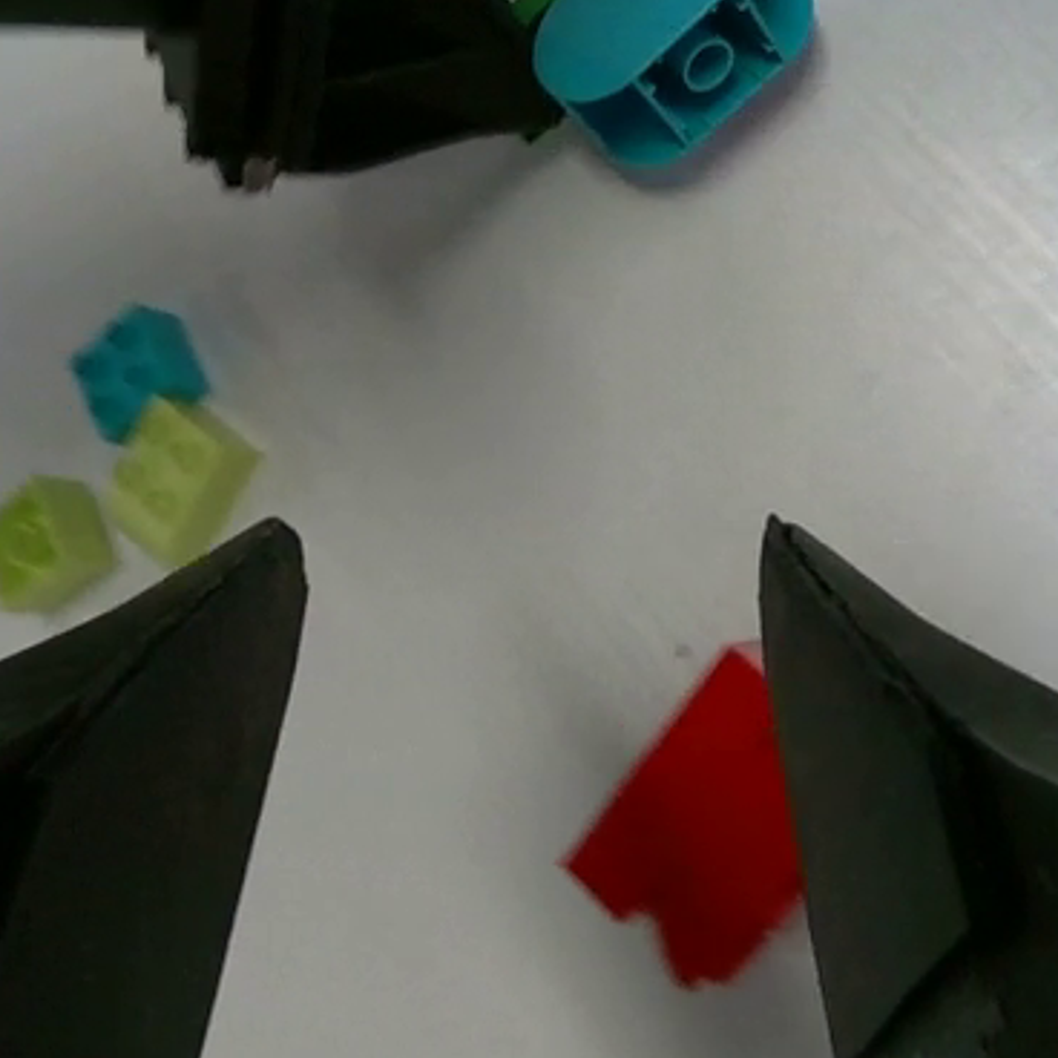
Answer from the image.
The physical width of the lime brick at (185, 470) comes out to 0.036 m.
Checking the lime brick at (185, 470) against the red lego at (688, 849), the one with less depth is the red lego.
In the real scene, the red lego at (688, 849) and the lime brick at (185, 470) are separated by 0.181 m, point to point.
